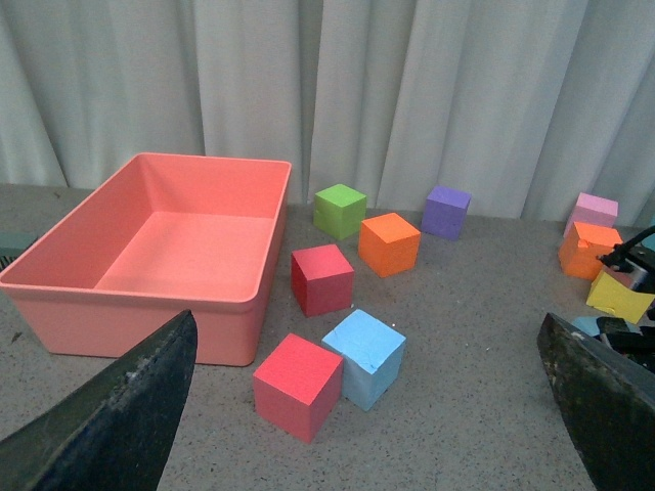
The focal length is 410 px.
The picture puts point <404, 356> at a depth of 45.8 cm.
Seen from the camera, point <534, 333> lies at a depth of 49.7 cm.
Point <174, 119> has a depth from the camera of 67.5 cm.
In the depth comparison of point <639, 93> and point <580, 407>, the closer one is point <580, 407>.
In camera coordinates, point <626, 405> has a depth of 7.4 cm.
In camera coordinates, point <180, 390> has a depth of 8.9 cm.
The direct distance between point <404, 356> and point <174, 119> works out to 52.6 cm.
